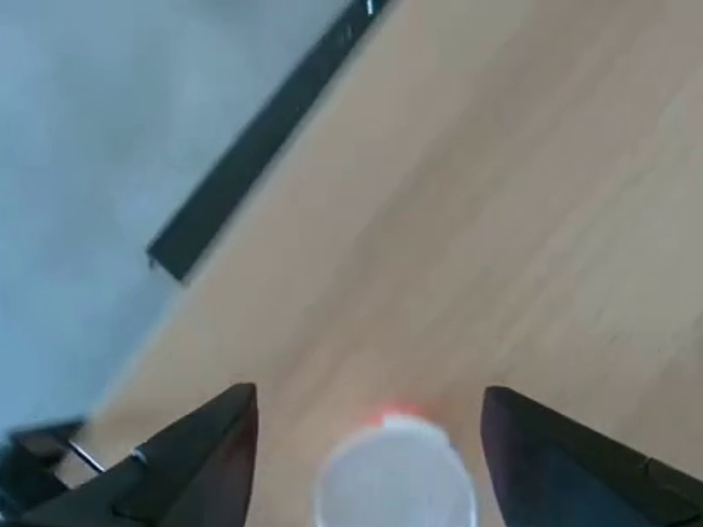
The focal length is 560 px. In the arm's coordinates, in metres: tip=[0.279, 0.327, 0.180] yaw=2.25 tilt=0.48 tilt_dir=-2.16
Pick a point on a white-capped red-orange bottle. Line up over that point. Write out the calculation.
White-capped red-orange bottle: pixel (398, 507)
Going straight down, the gripper lands at: (381, 413)
Offset right in the image ~ 0.004 m
Offset up in the image ~ -0.014 m
Image right, in the arm's axes = (cos(yaw), sin(yaw)) = (cos(2.25), sin(2.25)) = (-0.628, 0.778)
Image up, in the arm's axes = (-sin(yaw), cos(yaw)) = (-0.778, -0.628)
Move = offset right * image right + offset up * image up = 0.004 * (-0.628, 0.778) + (-0.014) * (-0.778, -0.628) = (0.008, 0.012) m
New position = tip + move = (0.279, 0.327) + (0.008, 0.012) = (0.287, 0.339) m
Distance to move = sqrt(0.008**2 + 0.012**2) = 0.014 m
Lined up before the move (within 0.02 m)? 0.014 < 0.02, so yes
